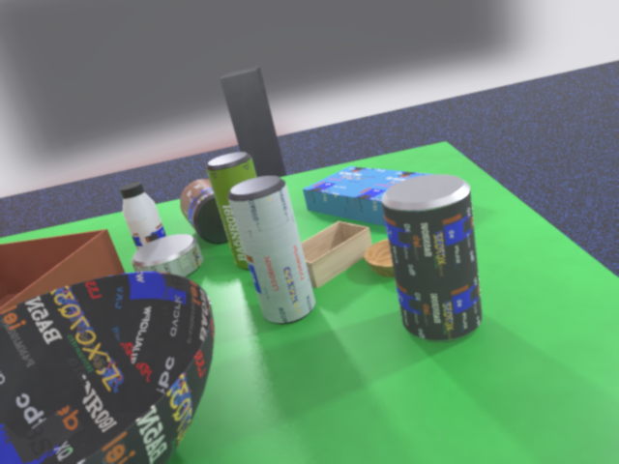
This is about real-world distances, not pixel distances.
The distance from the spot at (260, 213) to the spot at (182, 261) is 0.22 metres.
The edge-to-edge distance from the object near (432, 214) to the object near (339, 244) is 0.11 metres.
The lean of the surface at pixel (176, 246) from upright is 89 deg.
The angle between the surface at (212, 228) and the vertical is 0 deg.
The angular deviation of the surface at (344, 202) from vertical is 0 deg.
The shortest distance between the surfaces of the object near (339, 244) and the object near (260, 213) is 0.02 metres.
